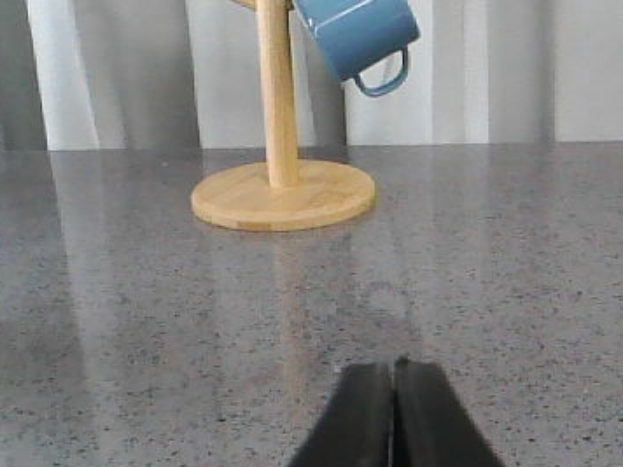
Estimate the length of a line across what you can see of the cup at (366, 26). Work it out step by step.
Actual span ≈ 6.4 cm
Edge pixels: (322, 49), (408, 6)
Apparent span = √((408 - 322)² + (49 - 6)²) = 96 px
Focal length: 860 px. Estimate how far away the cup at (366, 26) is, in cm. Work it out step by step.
Distance = focal length · actual span / apparent span = 860 · 6.4 / 96 = 57.3 cm
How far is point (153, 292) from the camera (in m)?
0.48
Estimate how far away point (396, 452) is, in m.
0.10
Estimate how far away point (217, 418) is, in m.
0.36
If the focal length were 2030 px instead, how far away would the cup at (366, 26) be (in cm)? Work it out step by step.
Distance = focal length · actual span / apparent span = 2030 · 6.4 / 96 = 135.3 cm
